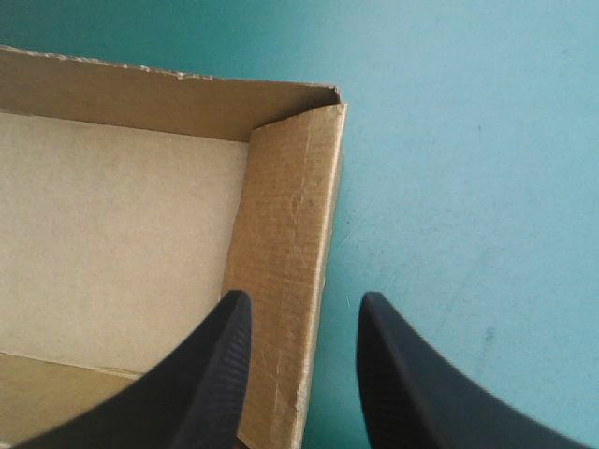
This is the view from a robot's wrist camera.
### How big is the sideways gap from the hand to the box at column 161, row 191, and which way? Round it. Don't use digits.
left: ten centimetres

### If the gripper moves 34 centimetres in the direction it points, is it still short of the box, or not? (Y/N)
N

